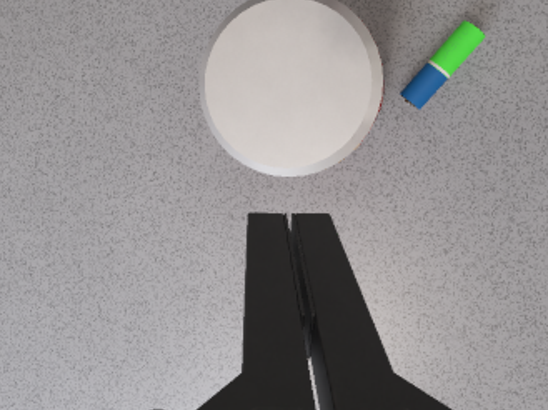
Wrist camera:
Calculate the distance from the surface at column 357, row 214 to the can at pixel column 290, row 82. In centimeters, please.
13.4 cm

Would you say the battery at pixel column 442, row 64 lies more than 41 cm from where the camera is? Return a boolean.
false

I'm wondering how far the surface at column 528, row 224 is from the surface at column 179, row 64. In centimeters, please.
22.4 cm

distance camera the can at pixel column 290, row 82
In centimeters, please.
19.5 cm

